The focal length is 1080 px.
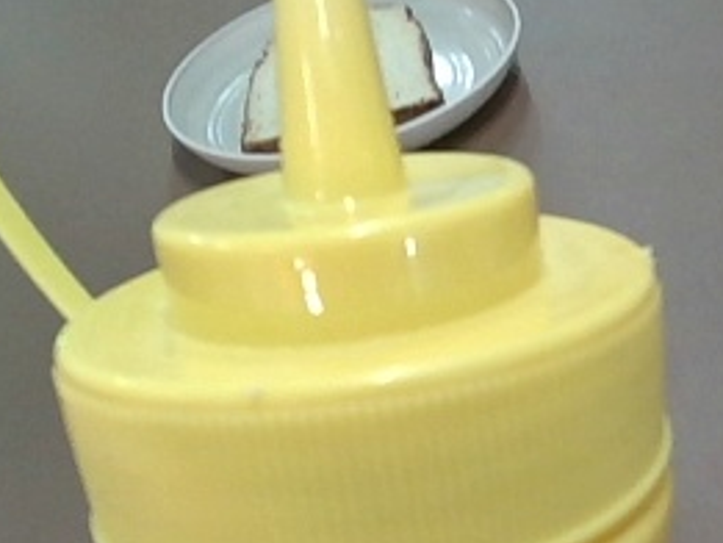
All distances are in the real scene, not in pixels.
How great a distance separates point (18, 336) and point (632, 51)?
343 mm

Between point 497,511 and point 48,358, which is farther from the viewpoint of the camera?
point 48,358

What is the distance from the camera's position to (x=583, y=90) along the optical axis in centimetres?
56.6

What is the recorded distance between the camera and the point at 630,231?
46.4 cm

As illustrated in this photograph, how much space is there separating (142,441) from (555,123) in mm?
487

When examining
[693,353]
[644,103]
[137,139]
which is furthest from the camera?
[137,139]

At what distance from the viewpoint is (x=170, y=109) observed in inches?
24.07

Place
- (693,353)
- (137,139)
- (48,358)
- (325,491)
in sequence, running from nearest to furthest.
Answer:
(325,491), (693,353), (48,358), (137,139)

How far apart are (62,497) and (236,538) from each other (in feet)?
1.214

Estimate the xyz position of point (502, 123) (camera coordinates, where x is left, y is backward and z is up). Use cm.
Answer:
(-7.4, -56.2, 7.5)

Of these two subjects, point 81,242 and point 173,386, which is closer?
point 173,386

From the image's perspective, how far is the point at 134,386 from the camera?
0.084m

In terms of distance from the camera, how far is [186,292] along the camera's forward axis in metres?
0.090

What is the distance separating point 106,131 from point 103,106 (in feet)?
0.101

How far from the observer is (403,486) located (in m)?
0.081

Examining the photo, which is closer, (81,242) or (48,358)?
(48,358)

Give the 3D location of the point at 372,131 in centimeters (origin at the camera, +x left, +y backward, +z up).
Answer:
(-0.1, -9.6, 1.2)

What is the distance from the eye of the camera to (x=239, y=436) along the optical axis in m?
0.081

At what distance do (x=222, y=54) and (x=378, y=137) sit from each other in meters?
0.586

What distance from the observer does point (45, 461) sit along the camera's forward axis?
1.484 ft

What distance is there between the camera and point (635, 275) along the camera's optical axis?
0.314 feet

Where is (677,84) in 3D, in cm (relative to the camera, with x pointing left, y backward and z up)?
(-16.1, -54.8, 9.6)
